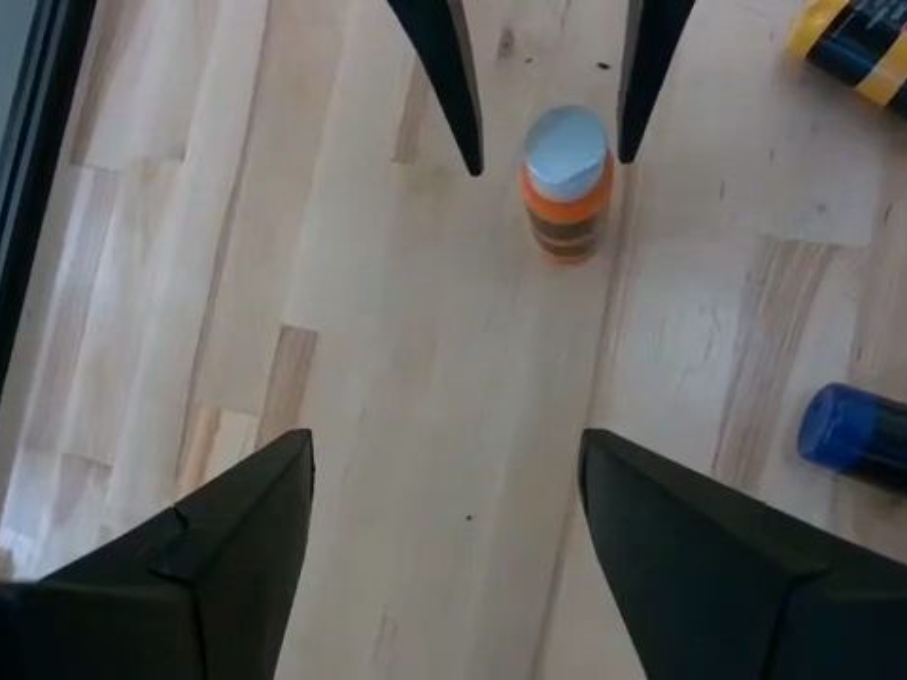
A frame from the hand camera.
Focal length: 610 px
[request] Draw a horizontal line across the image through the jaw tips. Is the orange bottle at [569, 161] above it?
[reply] Yes.
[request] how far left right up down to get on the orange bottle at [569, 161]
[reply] Move 4.8 centimetres to the right and 4.4 centimetres up to align with the orange bottle at [569, 161].
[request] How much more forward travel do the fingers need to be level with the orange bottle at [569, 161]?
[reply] 11.3 centimetres more.
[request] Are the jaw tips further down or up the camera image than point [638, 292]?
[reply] In the camera image, the jaw tips appear further down.
